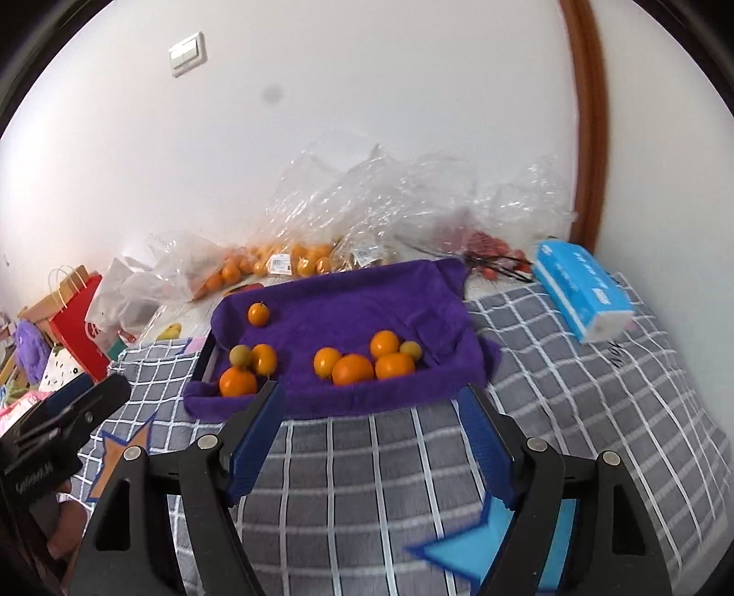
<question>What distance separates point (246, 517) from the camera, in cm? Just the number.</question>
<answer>18.3</answer>
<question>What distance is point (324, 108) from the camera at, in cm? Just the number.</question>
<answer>40.4</answer>
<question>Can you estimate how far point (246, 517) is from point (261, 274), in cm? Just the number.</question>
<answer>42.9</answer>
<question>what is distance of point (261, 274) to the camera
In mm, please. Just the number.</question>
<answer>513</answer>
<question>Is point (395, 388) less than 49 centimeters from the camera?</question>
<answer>yes</answer>
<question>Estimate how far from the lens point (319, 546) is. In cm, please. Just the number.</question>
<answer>16.5</answer>
